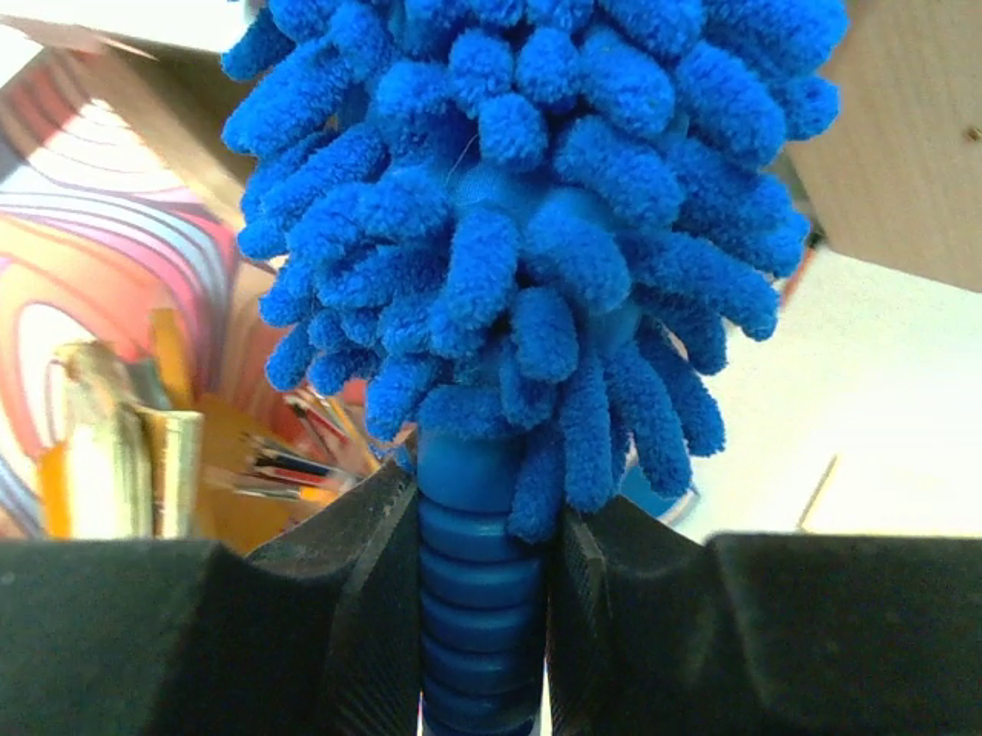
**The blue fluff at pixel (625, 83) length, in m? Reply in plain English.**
Tip to tip, the blue fluff at pixel (625, 83) measures about 0.016 meters.

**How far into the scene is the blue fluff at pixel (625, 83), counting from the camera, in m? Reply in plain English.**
The z-distance from the camera to the blue fluff at pixel (625, 83) is 0.079 meters.

